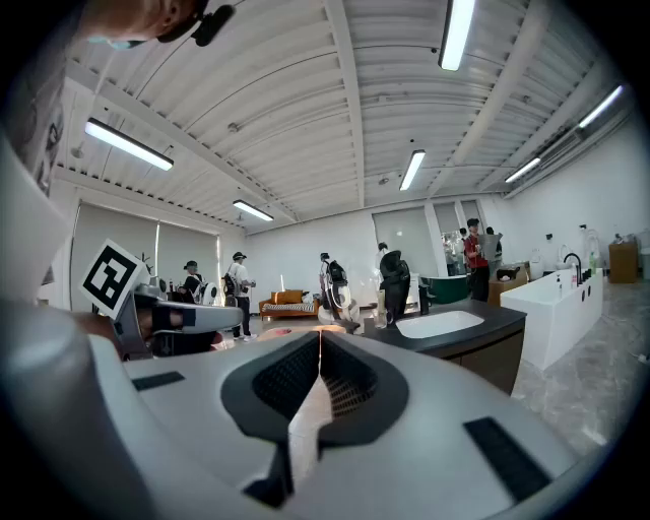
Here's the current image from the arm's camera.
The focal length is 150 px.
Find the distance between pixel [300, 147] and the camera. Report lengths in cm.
The camera is separated from pixel [300, 147] by 194.9 cm.
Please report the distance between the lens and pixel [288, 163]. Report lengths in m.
The distance between the lens and pixel [288, 163] is 2.237 m.
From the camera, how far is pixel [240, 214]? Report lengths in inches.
The distance between the lens and pixel [240, 214] is 126.3 in.
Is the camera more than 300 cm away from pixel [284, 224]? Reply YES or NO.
YES.
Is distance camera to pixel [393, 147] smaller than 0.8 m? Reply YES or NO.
NO.
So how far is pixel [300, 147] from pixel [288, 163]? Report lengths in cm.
A straight line from pixel [300, 147] to pixel [288, 163] would be 37.1 cm long.
